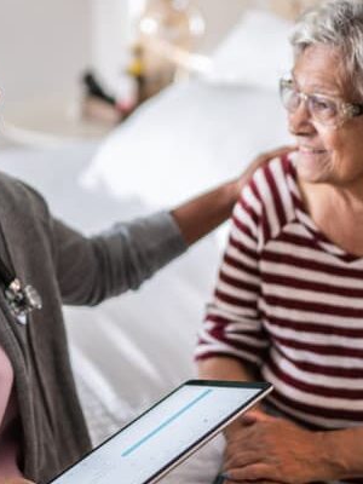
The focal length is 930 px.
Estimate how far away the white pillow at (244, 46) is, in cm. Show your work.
Opposite edges: (208, 57), (292, 57)
True span ≈ 22.3 cm
Apparent span = 292 - 208 = 84 px
Depth = focal length × true span / apparent span = 930 × 22.3 / 84 = 246.9 cm
